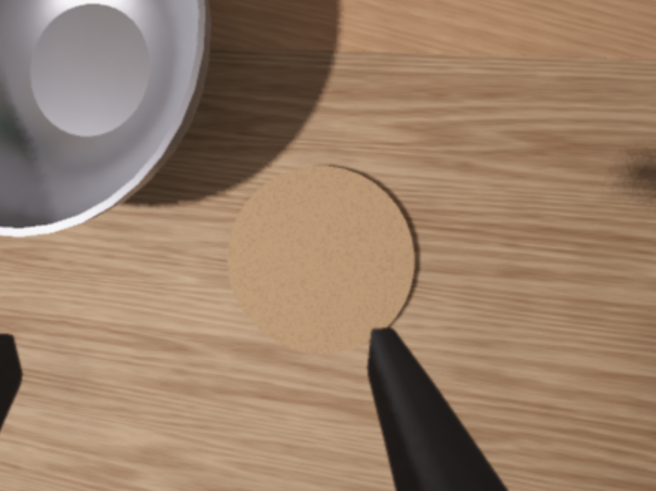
If the end effector travels 10 in straight along where it's pointed, does it stop short of the coaster seen at (320, 259)? no
If the end effector travels 7 in straight along where it's pointed, does it stop short of the bowl seen at (29, 48)? yes
If the end effector travels 10 in straight along where it's pointed, does it stop short of point (240, 317)? no
If the end effector travels 6 in straight along where it's pointed, does it stop short of point (326, 124)? yes
Are you pointing at the coaster seen at (320, 259) closely enough that the miss is under 2 in? no
